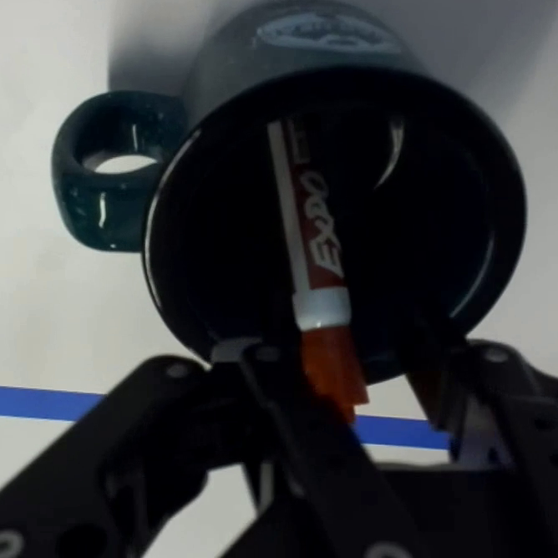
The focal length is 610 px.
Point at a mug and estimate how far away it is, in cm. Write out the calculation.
Location: (303, 59)
Edges: (168, 326), (421, 68)
Span in pixels = sqrt((421 - 168)^2 + (326 - 68)^2) = 361 px
True span: about 9.6 cm
Depth = focal length * true span / span in pixels = 610 * 9.6 / 361 = 16.2 cm
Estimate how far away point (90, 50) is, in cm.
22.3
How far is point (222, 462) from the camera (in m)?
0.122
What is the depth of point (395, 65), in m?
0.146
